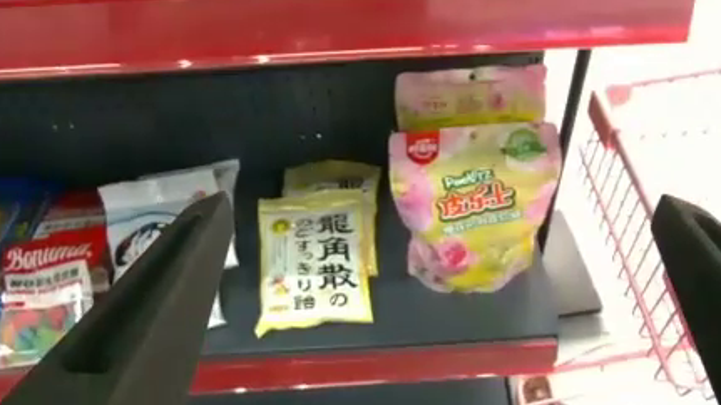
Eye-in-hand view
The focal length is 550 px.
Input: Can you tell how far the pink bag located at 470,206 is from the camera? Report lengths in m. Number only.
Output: 0.554
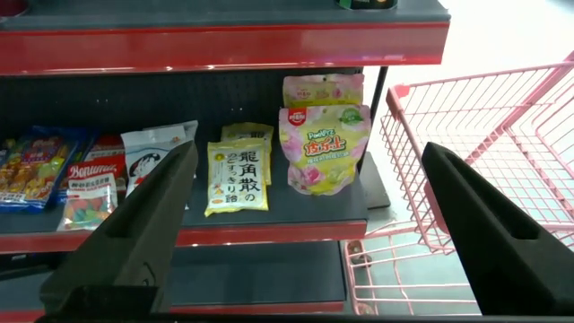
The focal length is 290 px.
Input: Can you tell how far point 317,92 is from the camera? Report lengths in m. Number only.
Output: 0.590
